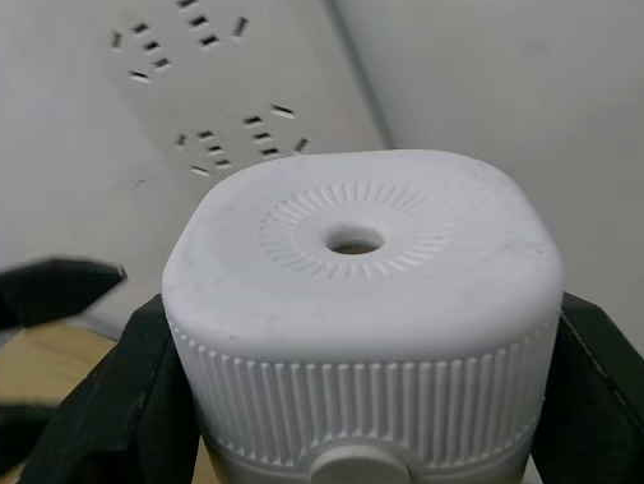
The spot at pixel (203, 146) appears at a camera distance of 19 cm.
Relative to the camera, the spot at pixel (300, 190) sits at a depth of 9 cm.
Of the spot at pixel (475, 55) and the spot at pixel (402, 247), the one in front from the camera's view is the spot at pixel (402, 247).
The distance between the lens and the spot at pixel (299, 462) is 7 cm.
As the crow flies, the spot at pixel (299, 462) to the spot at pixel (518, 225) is 5 cm.
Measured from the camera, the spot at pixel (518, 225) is 7 cm away.
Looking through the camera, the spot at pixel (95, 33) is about 18 cm away.
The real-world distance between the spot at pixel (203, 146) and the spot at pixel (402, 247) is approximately 14 cm.
